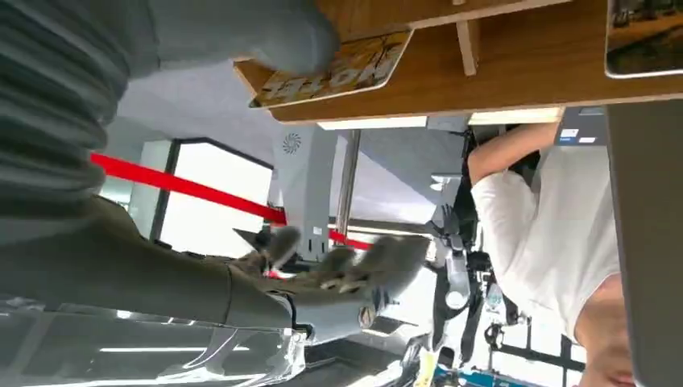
Question: Which sits closer to the camera, pixel 356,72 or pixel 504,199, in this frame?
Answer: pixel 356,72

Question: please estimate depth for the organizer seen at 515,72
(Unit: m) Round it. Just the number.
Answer: 0.13

Question: What's the range from the camera to pixel 630,304? (Unit: m) Round it. Just the number.
Answer: 0.13

Question: Estimate how far from the lens pixel 441,359 is. (Unit: m) Round it. Just the number.
Answer: 1.73

Question: How far away does pixel 475,226 sit from the point where this was shot? (Unit: m) Round it. Just the number.
Answer: 1.95

Question: How far does pixel 476,68 lie from the point of view of this shot? (Unit: m) Round it. Just the number.
Answer: 0.13

